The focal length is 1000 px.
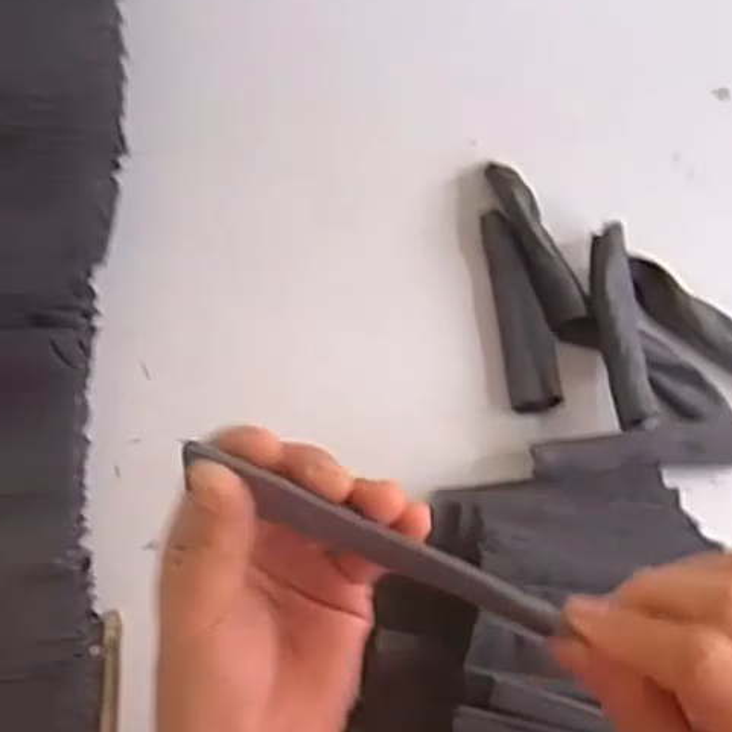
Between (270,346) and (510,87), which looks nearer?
(270,346)

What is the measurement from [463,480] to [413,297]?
0.147 meters

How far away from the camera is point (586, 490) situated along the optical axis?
65.6cm

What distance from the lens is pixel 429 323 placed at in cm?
72.0

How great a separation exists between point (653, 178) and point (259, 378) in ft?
1.099

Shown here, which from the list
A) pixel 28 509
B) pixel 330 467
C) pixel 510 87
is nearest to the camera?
pixel 330 467

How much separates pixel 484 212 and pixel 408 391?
146 mm

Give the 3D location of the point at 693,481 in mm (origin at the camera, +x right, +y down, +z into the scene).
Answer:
(225, 79, 684)

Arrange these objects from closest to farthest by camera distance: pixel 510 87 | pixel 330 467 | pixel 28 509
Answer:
pixel 330 467
pixel 28 509
pixel 510 87

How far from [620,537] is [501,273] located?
0.209m

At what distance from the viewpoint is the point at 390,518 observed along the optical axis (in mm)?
315

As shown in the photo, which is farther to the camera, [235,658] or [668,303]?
[668,303]

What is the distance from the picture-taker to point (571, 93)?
2.619 ft

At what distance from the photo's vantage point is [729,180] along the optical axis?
2.523 feet

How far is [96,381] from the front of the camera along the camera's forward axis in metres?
0.705

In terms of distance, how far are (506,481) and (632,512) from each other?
0.272ft

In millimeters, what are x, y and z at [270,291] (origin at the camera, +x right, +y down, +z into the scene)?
(-72, -56, 750)

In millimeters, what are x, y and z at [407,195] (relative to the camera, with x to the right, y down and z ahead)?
(32, -131, 767)

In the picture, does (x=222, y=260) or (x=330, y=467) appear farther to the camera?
(x=222, y=260)

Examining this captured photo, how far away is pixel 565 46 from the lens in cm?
82.6

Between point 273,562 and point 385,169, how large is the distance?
0.483 meters

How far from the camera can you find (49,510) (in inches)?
25.14

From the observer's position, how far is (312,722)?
354 mm
